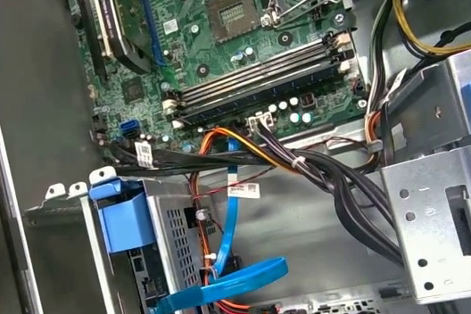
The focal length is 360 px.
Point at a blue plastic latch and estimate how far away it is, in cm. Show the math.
Location: (127, 219)
Edge pixels: (103, 229), (149, 217)
Span in pixels = √((149 - 103)² + (229 - 217)²) = 48 px
True span ≈ 2.7 cm
Depth = focal length · true span / span in pixels = 360 · 2.7 / 48 = 20.3 cm
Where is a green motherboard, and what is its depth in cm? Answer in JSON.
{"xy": [198, 38], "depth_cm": 32.5}
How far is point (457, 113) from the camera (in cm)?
14.8
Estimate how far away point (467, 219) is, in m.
0.14
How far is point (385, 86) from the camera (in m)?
0.28
